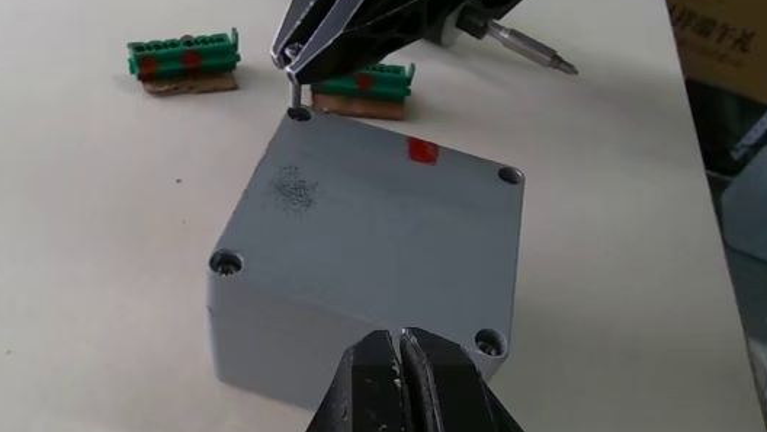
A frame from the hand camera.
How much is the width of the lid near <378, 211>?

About 3.0 in.

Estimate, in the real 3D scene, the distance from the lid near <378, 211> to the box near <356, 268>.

About 0.9 in.

